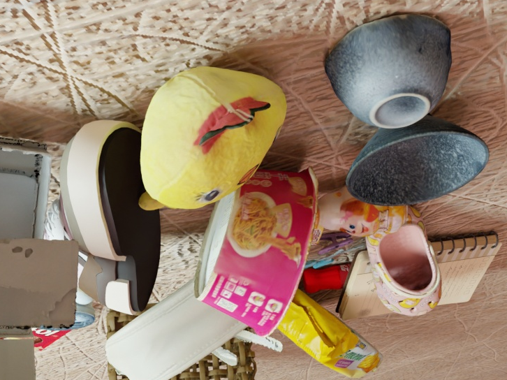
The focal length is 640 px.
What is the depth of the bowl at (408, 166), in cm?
61.9
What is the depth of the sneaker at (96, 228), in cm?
61.8
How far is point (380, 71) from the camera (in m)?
0.49
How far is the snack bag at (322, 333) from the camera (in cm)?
99.2
